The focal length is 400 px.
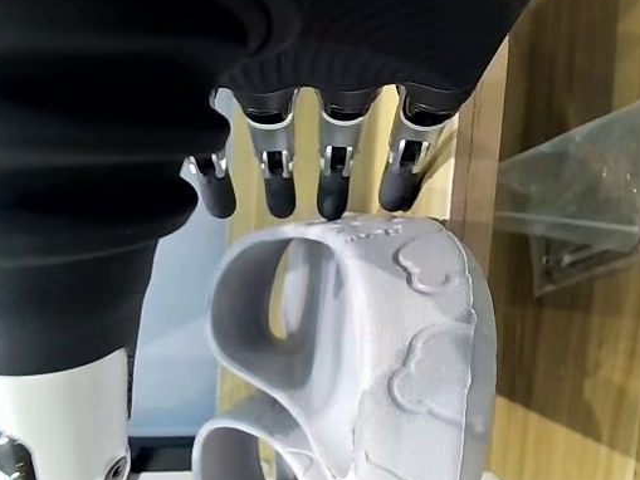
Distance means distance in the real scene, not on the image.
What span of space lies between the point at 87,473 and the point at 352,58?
91 millimetres

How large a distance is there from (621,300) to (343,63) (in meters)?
0.282

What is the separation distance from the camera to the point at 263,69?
7.8 cm

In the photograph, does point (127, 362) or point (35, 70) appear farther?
point (127, 362)

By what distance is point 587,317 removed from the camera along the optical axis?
28.7 centimetres

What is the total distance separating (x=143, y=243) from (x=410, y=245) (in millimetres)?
65

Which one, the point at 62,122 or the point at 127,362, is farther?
the point at 127,362

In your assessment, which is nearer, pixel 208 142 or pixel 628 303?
pixel 208 142

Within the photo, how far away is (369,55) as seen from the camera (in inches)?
2.90

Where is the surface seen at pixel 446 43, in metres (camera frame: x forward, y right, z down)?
(0.074, 0.022, -0.034)

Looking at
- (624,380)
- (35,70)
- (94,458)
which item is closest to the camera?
(35,70)

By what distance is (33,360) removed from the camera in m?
0.059

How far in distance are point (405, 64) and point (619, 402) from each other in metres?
0.292

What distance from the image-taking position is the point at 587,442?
274 millimetres

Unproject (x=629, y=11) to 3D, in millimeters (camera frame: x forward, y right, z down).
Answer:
(291, 212, -155)

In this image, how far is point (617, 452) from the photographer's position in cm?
25.2

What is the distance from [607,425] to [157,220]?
1.068ft

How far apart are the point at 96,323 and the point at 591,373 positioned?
327mm

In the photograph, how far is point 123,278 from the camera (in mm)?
63

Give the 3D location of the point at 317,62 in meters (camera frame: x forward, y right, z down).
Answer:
(0.075, 0.000, -0.032)

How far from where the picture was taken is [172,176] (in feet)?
0.211

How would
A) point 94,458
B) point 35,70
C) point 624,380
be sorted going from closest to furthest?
point 35,70 < point 94,458 < point 624,380

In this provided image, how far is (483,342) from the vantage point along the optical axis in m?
0.092
